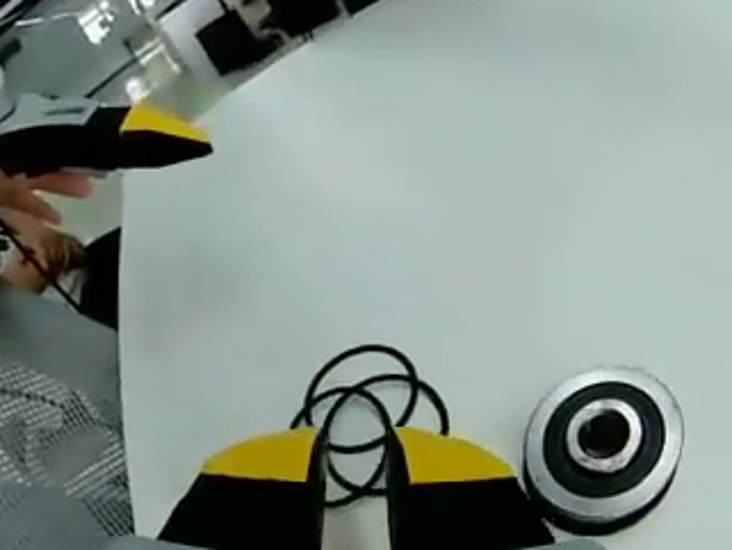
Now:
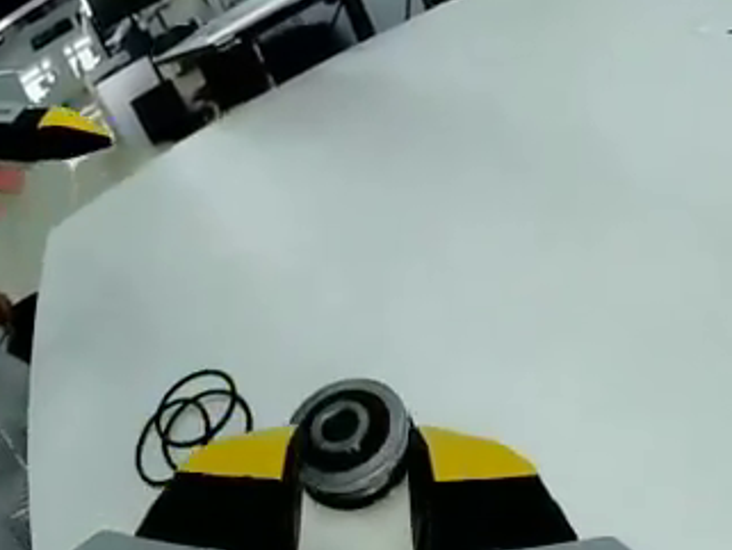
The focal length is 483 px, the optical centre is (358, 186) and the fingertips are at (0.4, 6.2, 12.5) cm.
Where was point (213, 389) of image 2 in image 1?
[381, 373]
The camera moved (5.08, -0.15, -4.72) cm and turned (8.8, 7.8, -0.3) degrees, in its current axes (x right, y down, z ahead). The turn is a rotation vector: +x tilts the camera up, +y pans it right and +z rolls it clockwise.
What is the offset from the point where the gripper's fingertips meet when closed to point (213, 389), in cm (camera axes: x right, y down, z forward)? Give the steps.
Same point in image 1: (381, 373)
Lens distortion: too large to triangulate
Estimated depth ≈ 19.8 cm
Right of the camera ≈ -6.6 cm
Down from the camera ≈ 9.2 cm
Offset = (right, down, depth) − fingertips = (-6.6, 9.2, 19.8) − (0.4, 6.2, 12.5) = (-7.0, 3.0, 7.3) cm
Would closing now pinch that exact spot? no
